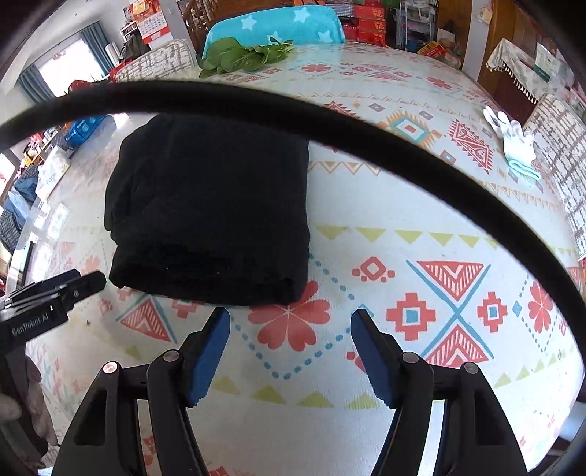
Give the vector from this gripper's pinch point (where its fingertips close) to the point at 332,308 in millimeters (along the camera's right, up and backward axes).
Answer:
(28, -1, -18)

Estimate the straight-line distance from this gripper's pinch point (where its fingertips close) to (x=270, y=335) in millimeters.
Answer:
29

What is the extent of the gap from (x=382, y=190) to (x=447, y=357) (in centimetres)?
14.6

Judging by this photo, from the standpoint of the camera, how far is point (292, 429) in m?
0.116

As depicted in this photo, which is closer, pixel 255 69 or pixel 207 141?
pixel 207 141

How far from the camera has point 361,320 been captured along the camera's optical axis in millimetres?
101

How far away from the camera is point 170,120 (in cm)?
15.1

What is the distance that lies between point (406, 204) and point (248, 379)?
0.185 meters

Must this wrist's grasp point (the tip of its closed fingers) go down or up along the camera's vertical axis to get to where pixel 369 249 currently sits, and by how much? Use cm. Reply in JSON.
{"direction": "up", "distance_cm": 3.8}

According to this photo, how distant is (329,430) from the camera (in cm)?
11.2

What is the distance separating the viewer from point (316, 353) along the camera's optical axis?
0.136m

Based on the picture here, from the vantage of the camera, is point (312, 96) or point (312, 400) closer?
point (312, 400)

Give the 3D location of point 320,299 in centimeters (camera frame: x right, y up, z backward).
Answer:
(2.1, -3.2, -15.1)

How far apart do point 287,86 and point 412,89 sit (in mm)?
210

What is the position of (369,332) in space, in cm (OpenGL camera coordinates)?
(3.5, -3.6, -9.1)

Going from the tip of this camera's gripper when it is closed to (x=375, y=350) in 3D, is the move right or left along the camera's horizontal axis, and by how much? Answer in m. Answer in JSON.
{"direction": "right", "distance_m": 0.034}

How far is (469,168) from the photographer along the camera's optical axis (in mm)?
179

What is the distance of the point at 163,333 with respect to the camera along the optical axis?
0.155 m

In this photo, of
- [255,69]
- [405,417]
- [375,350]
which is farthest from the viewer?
[255,69]

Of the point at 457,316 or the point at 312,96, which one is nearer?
the point at 457,316

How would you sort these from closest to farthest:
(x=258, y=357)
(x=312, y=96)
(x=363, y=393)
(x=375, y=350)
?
(x=375, y=350) < (x=363, y=393) < (x=258, y=357) < (x=312, y=96)

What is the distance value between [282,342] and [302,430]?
6.5cm

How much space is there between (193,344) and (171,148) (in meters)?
0.135

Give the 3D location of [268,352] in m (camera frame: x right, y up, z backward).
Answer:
(-0.014, -0.067, -0.140)

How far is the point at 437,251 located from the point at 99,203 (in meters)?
0.426

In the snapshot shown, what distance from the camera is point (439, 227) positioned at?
15.8 cm

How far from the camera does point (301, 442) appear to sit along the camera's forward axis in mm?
110
